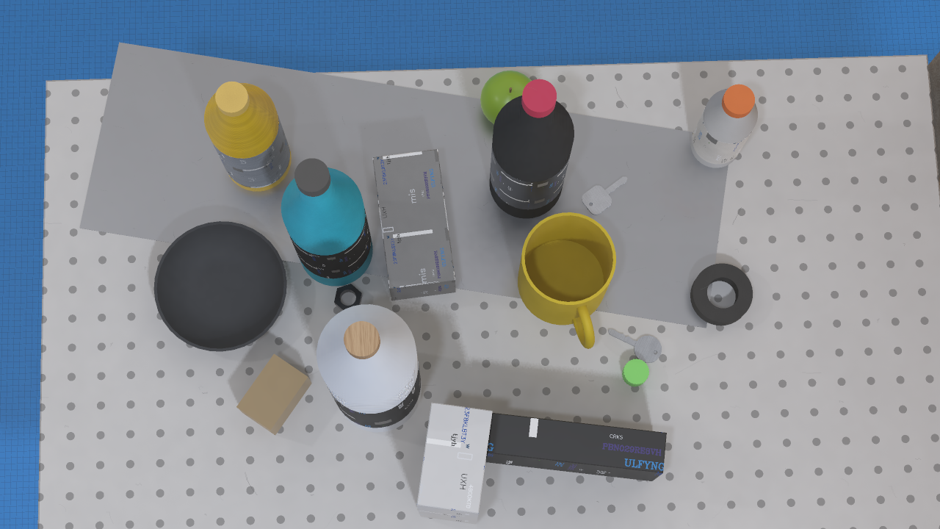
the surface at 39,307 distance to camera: 256 centimetres
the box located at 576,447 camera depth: 163 centimetres
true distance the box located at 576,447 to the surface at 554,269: 21 centimetres
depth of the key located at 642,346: 175 centimetres
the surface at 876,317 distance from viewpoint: 176 centimetres
